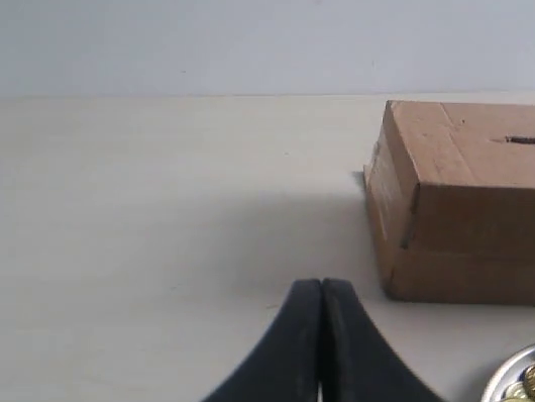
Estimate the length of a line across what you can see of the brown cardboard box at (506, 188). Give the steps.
True size: about 16.6 cm
Edge pixels: (503, 303), (509, 105)
Size in the image = sqrt((509 - 503)^2 + (303 - 105)^2) = 198 px
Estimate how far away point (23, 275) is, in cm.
37.4
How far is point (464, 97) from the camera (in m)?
0.718
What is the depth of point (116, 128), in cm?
58.0
